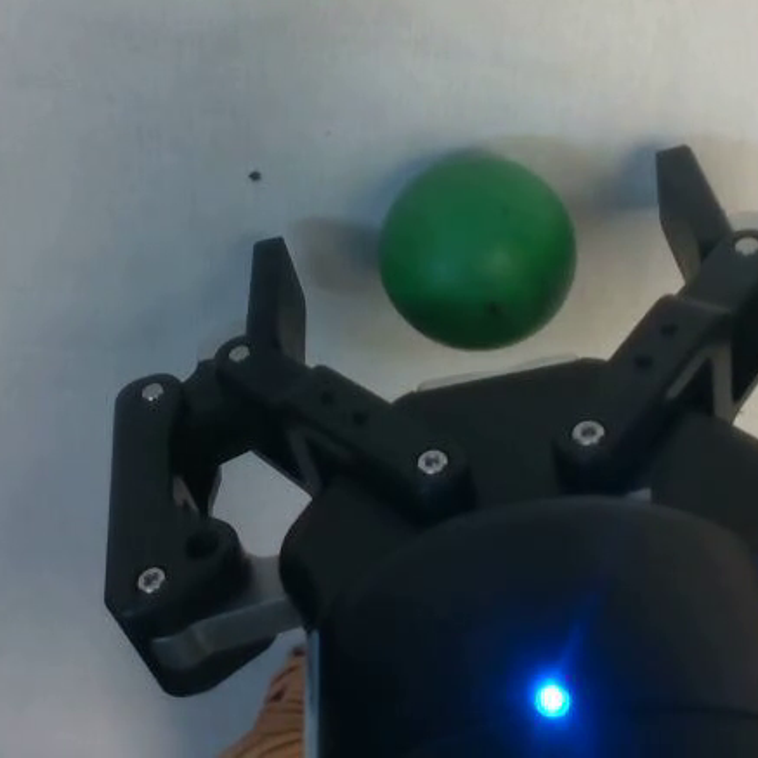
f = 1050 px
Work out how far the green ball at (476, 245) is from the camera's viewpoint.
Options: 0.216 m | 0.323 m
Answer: 0.216 m
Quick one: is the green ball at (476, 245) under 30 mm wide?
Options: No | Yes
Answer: No
